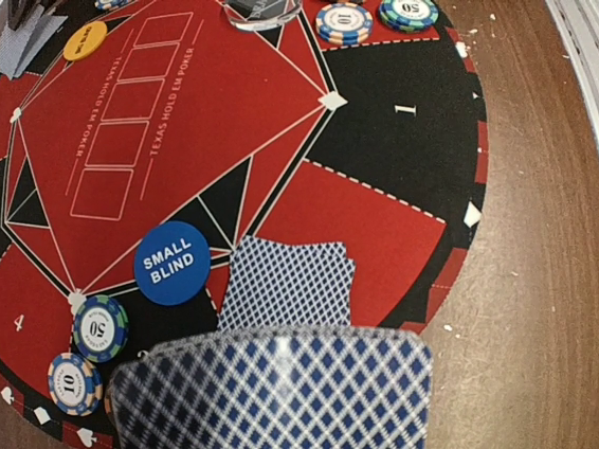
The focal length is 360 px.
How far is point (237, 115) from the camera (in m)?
0.210
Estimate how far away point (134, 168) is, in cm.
21.3
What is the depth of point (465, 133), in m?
0.189
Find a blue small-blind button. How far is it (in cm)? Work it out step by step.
Position in the image: (171, 263)
Opposite edges: (172, 221), (172, 305)
Apparent size = 305 - 221 = 84 px
Physical size ~ 4.8 cm
Depth = focal length * physical size / apparent size = 360 * 4.8 / 84 = 20.6 cm
